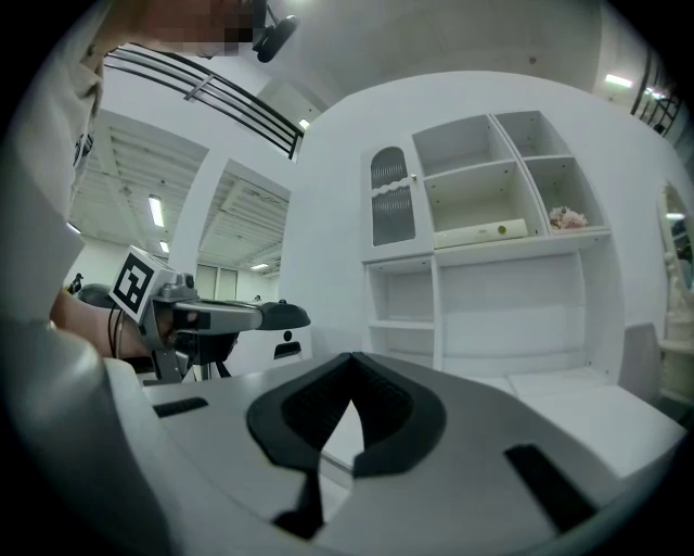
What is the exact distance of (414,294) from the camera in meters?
0.769

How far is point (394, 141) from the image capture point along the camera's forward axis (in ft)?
2.224

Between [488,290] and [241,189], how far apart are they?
2.574 meters

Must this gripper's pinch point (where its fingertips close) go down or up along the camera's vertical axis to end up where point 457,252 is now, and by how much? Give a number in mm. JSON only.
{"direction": "up", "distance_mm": 131}

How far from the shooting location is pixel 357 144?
1.164 m

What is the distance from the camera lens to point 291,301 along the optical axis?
138.0cm

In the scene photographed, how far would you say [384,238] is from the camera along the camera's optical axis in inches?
25.21

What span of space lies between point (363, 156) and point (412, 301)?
807 mm

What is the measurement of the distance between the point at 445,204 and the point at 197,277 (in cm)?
756.9

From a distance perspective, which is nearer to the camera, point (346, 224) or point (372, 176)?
point (372, 176)

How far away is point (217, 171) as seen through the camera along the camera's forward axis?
1067 mm

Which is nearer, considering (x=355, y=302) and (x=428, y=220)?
(x=428, y=220)

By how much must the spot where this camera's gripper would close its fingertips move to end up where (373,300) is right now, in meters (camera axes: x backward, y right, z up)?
(-0.586, 0.107, -0.054)

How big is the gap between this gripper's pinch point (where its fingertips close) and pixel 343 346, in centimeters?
95.3

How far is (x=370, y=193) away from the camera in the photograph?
717 mm

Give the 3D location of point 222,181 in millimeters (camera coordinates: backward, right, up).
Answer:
(-1711, -1725, 1266)

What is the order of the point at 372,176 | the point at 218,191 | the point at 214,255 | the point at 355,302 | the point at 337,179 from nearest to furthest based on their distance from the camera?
the point at 372,176 < the point at 355,302 < the point at 337,179 < the point at 218,191 < the point at 214,255

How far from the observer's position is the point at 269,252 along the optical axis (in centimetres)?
434.5

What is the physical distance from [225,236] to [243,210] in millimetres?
1492

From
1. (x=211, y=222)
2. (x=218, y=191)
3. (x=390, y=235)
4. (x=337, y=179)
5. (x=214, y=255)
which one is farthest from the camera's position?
(x=214, y=255)

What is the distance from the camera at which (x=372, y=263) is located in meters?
0.669

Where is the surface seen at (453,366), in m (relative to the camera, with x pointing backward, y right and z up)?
(-0.611, 0.466, -0.411)

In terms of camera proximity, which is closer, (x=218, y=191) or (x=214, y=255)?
(x=218, y=191)

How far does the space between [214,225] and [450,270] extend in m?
4.069

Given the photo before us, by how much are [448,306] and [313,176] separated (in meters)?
1.607

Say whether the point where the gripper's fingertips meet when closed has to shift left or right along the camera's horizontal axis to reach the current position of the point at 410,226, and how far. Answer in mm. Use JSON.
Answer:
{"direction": "right", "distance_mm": 233}

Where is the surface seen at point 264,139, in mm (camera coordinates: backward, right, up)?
(-1615, -1114, 1757)
